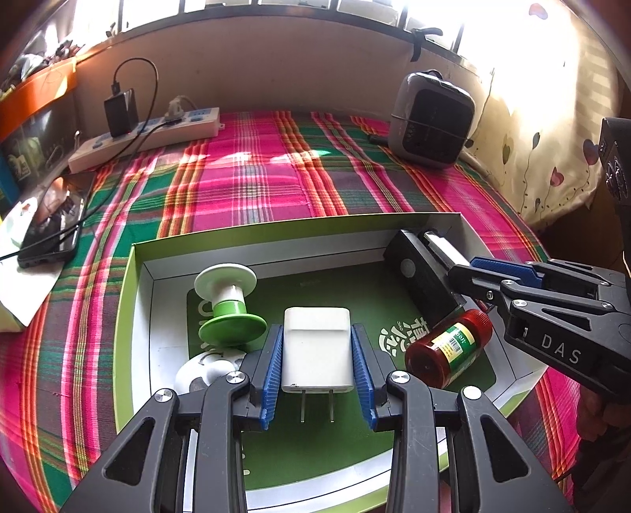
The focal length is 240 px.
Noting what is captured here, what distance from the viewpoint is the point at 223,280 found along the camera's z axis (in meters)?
0.114

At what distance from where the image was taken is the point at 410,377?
0.250 feet

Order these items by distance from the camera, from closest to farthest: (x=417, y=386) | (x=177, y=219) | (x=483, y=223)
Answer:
(x=417, y=386) → (x=177, y=219) → (x=483, y=223)

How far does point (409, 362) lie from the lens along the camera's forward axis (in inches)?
4.62

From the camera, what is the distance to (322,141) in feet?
0.980

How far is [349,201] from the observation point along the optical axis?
21.6 cm

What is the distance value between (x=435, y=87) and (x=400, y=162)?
123mm

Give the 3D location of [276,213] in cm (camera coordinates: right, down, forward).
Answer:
(-3.1, -4.4, 19.1)

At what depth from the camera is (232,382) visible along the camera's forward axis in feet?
0.242

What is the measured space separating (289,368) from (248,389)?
28 millimetres

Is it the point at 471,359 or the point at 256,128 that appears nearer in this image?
the point at 471,359

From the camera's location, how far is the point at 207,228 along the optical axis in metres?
0.170

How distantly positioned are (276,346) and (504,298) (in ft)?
0.361

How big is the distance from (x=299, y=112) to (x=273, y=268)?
358mm

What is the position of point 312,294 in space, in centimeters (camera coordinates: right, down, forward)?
(-0.2, 1.6, 14.8)

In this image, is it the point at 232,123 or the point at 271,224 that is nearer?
the point at 271,224

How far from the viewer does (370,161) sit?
276 millimetres

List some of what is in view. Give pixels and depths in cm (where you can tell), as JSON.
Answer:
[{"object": "white power strip", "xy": [172, 134], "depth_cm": 24.6}, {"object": "red bottle", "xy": [448, 351], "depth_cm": 10.2}, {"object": "grey box-shaped appliance", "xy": [432, 122], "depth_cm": 25.0}, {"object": "shallow box", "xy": [136, 316], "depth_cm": 10.2}, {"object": "dark phone", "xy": [55, 217]}, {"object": "white wall charger", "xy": [316, 349], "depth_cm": 10.4}]
